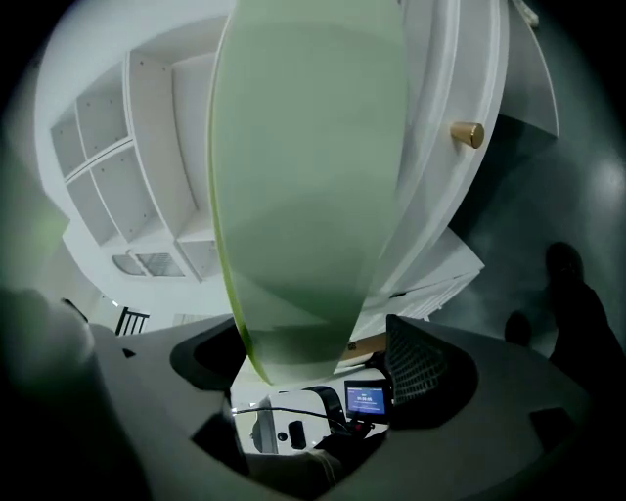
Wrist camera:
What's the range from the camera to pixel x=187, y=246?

21.1in

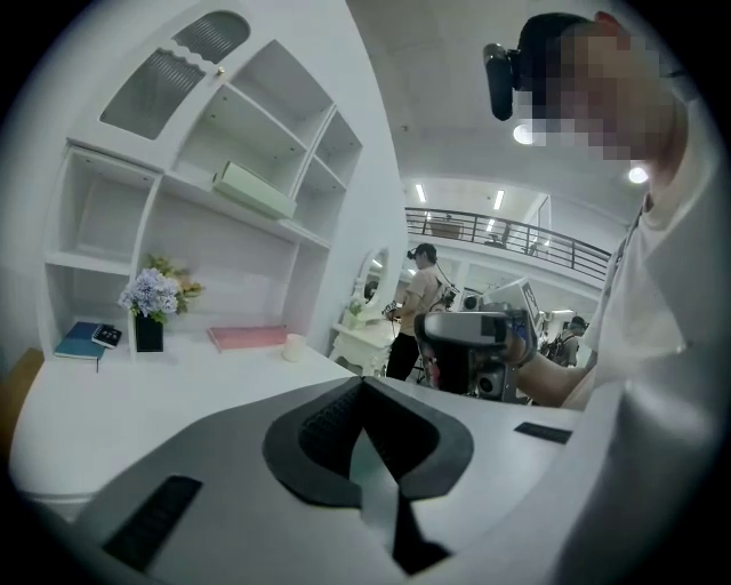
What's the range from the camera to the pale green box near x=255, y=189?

14.8in

